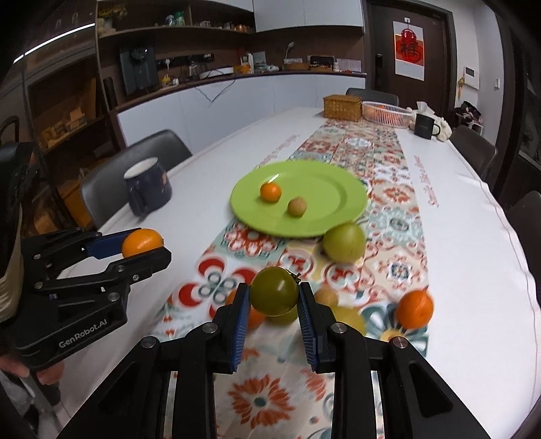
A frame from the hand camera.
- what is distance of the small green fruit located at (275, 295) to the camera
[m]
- 0.107 m
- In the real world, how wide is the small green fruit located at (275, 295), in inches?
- 1.0 in
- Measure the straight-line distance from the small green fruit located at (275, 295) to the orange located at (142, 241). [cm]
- 10.5 cm
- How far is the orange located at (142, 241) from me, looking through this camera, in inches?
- 5.3 in
